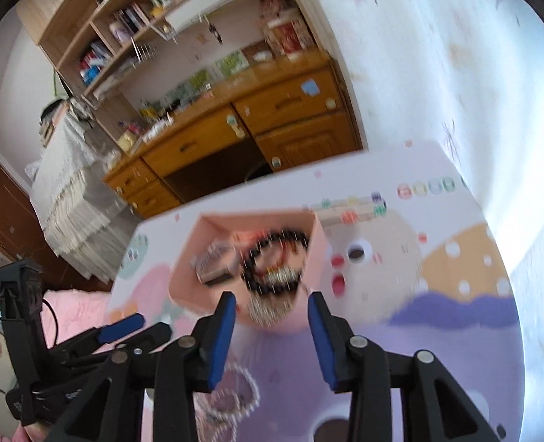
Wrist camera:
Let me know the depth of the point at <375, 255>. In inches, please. 8.8 inches
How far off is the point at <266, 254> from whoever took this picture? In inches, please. 10.8 inches
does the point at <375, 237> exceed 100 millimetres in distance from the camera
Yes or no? yes
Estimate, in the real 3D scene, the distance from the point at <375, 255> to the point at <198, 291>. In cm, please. 22.8 centimetres
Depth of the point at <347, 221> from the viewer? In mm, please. 266 millimetres
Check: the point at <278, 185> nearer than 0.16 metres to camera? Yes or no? no
